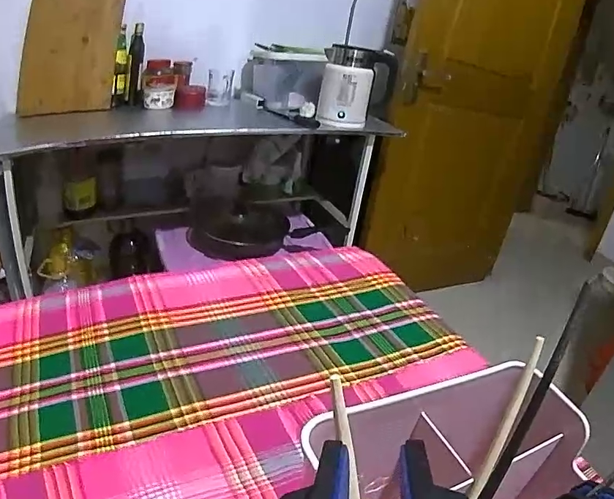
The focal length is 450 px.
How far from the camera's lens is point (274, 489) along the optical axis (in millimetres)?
290

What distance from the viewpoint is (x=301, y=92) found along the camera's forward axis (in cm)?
138.2

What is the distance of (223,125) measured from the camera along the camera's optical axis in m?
1.143

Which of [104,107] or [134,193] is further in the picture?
[134,193]

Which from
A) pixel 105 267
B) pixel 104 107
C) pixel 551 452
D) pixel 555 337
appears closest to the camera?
pixel 551 452

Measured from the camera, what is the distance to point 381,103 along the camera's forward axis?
1.265 metres

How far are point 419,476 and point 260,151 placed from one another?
1438 mm

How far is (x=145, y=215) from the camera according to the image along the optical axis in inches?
55.98

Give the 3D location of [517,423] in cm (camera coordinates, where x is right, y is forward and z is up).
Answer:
(9.5, 17.6, -7.7)

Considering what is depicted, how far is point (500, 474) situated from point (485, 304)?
187.2 centimetres

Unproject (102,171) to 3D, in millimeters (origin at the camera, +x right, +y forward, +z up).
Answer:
(-654, 1327, 271)

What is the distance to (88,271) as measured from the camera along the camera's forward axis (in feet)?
4.664

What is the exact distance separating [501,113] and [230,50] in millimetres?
1029

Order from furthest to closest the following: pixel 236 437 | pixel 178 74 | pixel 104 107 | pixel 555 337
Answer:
pixel 555 337 > pixel 178 74 > pixel 104 107 > pixel 236 437

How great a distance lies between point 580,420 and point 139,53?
146.5cm

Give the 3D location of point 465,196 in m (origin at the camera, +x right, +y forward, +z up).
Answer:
(0.630, 1.738, 0.230)

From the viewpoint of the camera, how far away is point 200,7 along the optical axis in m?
1.316

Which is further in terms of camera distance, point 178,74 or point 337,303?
point 178,74

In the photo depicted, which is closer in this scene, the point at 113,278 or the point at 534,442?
the point at 534,442

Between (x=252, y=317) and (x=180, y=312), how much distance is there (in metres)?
0.079

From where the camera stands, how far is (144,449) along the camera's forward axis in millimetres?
305

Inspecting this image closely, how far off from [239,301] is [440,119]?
4.049 ft

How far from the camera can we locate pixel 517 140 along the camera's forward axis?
67.51 inches
